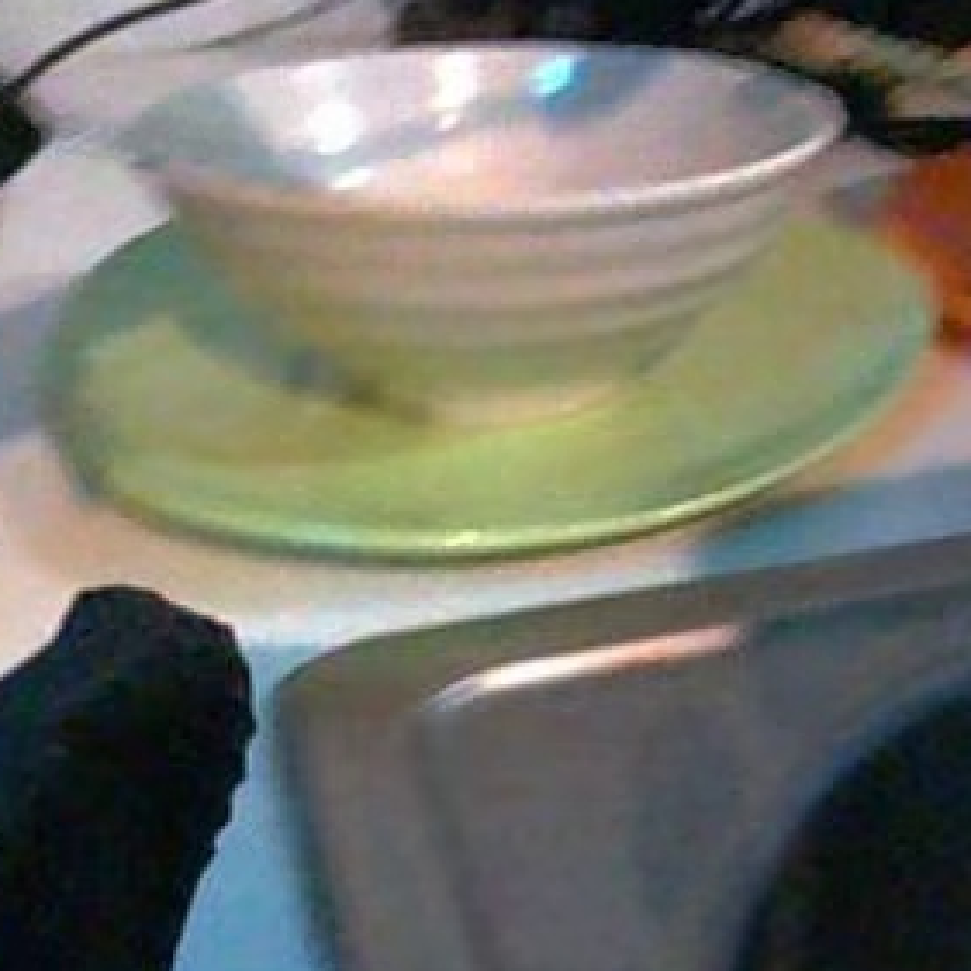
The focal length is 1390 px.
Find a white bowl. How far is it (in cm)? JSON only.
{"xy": [485, 226], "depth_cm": 25.5}
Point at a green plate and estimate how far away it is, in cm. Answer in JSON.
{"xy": [202, 426], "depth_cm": 31.3}
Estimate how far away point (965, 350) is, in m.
0.371
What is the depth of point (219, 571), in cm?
27.5
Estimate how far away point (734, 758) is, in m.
0.224
